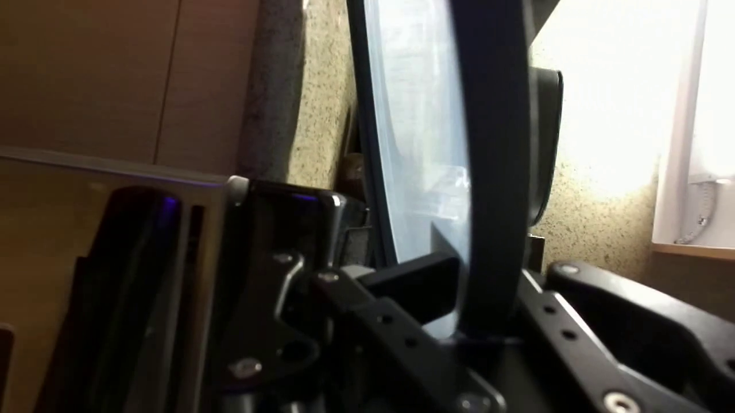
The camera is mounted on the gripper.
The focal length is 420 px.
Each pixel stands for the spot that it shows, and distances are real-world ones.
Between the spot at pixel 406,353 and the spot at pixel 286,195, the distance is 0.126 meters.
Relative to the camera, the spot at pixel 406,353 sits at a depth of 0.084 meters.
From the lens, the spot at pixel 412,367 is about 0.078 meters away.
